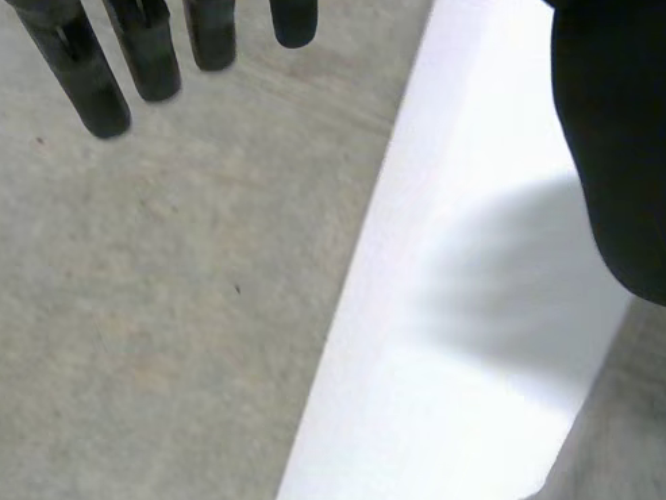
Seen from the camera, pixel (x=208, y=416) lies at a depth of 50.4 centimetres.
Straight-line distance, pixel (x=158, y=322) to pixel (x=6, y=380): 14.3 centimetres.
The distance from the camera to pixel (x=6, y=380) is 46.2 centimetres.
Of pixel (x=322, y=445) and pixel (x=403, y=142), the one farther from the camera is pixel (x=403, y=142).
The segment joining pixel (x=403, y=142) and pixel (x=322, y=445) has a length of 27.7 centimetres.
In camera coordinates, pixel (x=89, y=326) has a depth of 48.1 centimetres.
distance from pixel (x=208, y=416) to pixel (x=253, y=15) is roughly 39.9 centimetres
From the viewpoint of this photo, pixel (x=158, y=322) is 49.6 centimetres away.
